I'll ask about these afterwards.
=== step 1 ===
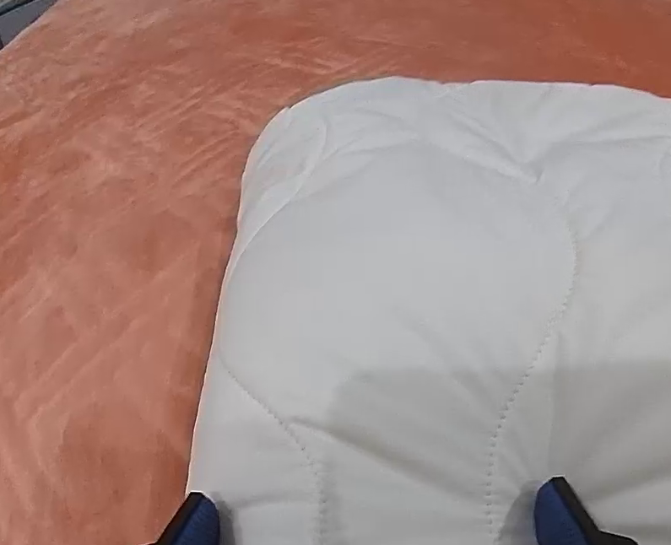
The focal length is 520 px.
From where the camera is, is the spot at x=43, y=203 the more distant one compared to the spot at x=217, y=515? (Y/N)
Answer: Y.
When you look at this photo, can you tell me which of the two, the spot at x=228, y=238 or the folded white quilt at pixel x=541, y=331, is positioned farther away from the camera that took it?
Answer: The spot at x=228, y=238.
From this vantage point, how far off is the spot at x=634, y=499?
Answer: 9.6 cm.
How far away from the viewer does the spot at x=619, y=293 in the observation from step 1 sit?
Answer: 12.4 cm.
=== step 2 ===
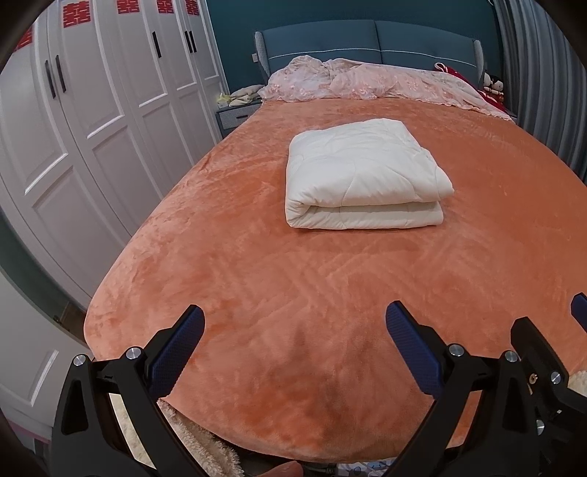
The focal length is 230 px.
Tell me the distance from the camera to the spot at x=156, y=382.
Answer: 5.7 cm.
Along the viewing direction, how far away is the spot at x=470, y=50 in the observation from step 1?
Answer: 44.1 cm.
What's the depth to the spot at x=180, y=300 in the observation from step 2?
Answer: 29.5 cm.
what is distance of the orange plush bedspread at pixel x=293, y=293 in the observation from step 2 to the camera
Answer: 28.7 cm.
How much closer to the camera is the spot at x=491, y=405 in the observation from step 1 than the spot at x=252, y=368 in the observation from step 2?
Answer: 10.5 cm.
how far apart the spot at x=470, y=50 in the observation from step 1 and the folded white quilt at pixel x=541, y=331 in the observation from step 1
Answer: 39.5 cm.
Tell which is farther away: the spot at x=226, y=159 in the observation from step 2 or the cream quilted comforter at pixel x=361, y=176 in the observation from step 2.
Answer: The spot at x=226, y=159 in the observation from step 2.
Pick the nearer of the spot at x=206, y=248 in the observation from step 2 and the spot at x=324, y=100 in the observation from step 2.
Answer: The spot at x=206, y=248 in the observation from step 2.
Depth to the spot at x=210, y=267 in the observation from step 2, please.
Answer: 33.9 cm.
